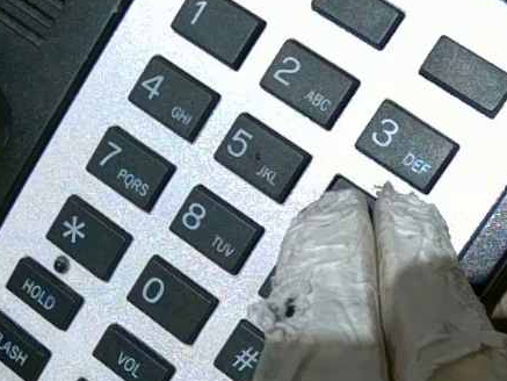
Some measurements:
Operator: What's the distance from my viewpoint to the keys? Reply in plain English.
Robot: 12.7 cm from the camera.
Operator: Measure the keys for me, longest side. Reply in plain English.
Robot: It's 1.4 cm long.
